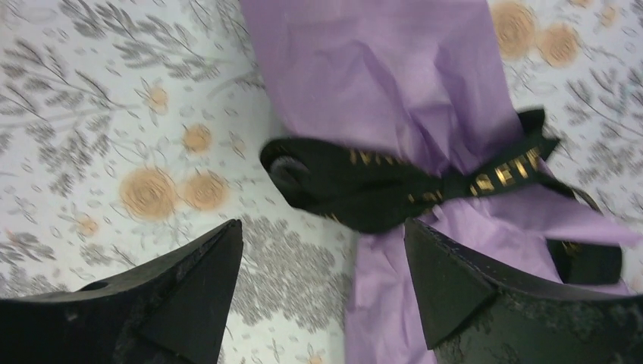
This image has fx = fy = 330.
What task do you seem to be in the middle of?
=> Possibly tying or arranging a ribbon
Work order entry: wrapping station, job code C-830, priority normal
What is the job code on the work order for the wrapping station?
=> The job code is C-830.
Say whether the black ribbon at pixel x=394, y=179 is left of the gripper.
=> no
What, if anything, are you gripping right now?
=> Nothing appears to be held between the gripper's fingers.
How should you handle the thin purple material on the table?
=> Grip it lightly and move it slowly so that it doesn't tear or crease.
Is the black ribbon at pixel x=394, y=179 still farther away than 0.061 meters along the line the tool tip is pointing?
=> no
